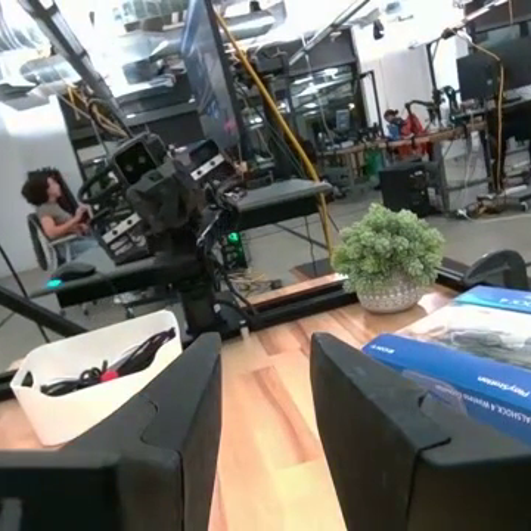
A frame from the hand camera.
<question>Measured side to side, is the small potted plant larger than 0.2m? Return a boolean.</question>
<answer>False</answer>
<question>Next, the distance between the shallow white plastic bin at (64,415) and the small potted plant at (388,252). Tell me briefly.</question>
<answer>Close to 0.436m.</answer>
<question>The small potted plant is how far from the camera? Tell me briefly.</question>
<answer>0.612m.</answer>
